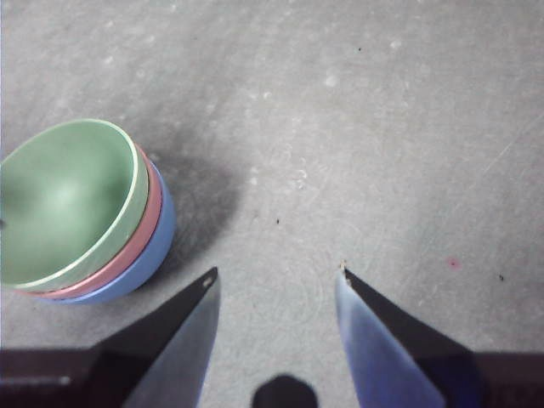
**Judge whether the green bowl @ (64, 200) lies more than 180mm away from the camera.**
yes

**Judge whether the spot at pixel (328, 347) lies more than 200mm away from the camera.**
yes

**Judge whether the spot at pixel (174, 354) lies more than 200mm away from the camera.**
no

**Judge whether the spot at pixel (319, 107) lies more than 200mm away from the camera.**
yes

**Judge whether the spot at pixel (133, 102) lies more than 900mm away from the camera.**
no

